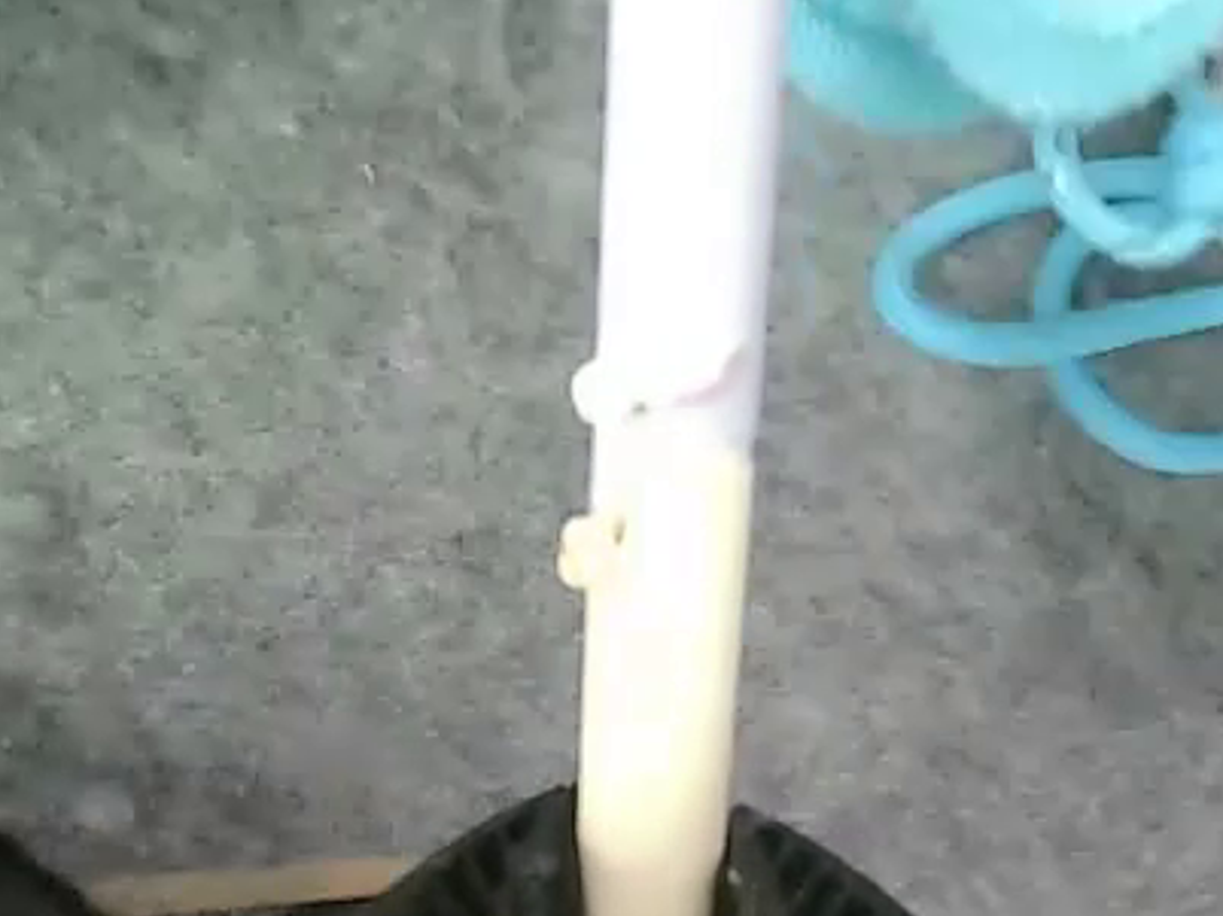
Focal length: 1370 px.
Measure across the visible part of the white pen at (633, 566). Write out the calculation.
True size ≈ 1.6 cm
Opposite edges: (562, 561), (744, 575)
Size in the image = √((744 - 562)² + (575 - 561)²) = 183 px
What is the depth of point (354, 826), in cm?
23.0
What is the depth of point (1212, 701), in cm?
22.5
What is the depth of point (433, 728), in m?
0.22
